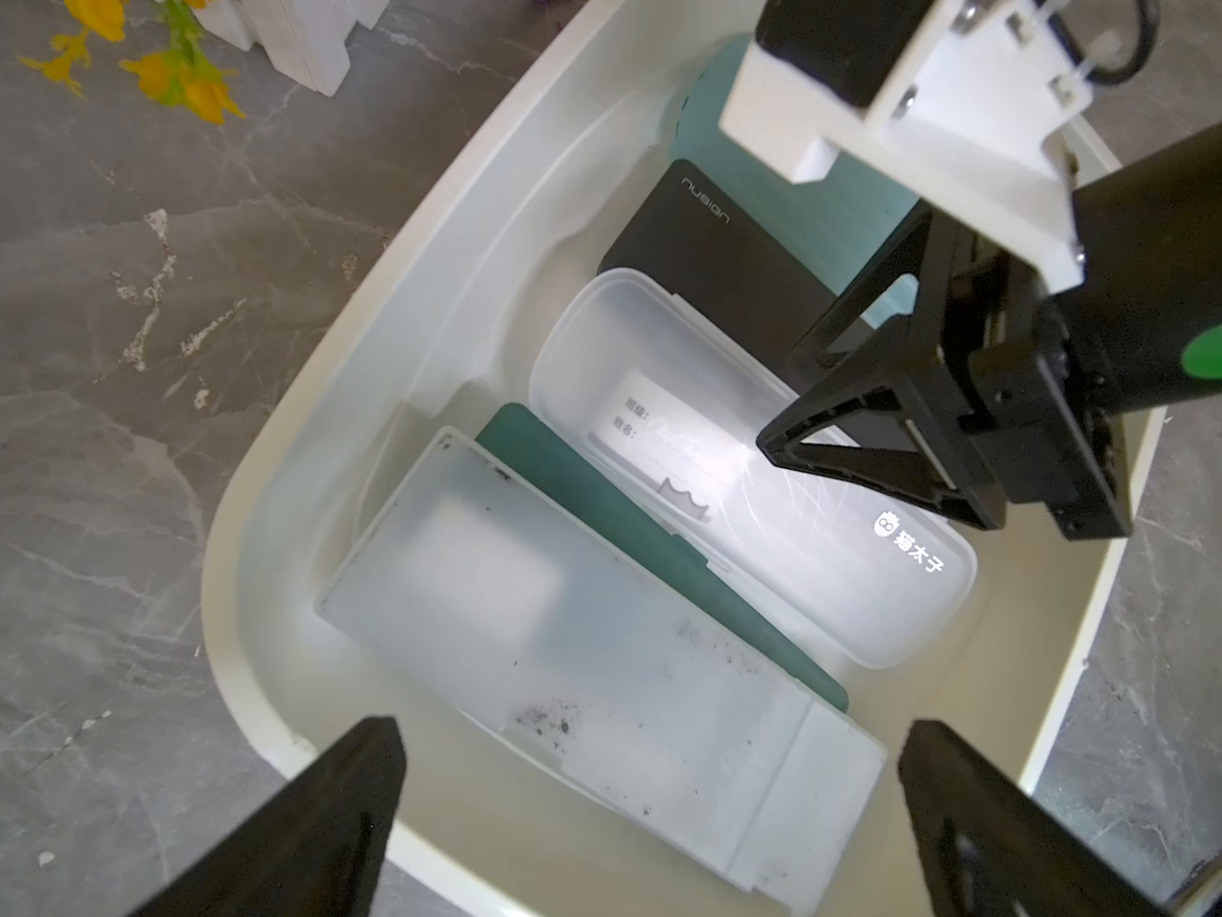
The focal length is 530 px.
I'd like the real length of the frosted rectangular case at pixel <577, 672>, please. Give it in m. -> 0.21
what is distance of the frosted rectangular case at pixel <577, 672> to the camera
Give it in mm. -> 187
